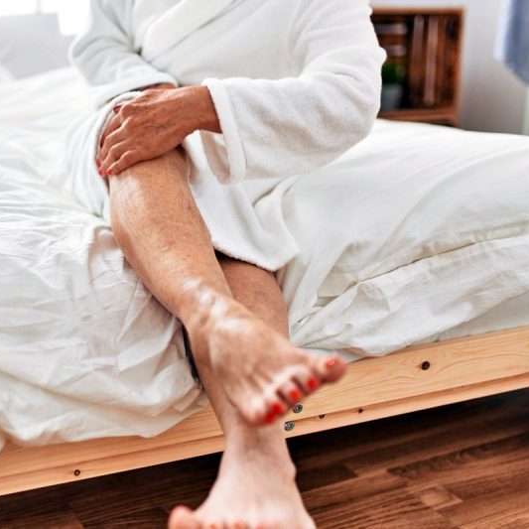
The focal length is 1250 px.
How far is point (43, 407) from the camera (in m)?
1.887
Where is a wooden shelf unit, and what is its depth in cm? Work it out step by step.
Pixel: (424, 61)
Edges: (414, 8), (436, 123)
Size in the image = √((436 − 414)² + (123 − 8)²) = 117 px
Actual size ≈ 42.0 cm
Depth = focal length × actual size ÷ size in the image = 1250 × 42.0 ÷ 117 = 448.7 cm
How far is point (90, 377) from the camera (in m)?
1.904
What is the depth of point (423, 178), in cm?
220.4
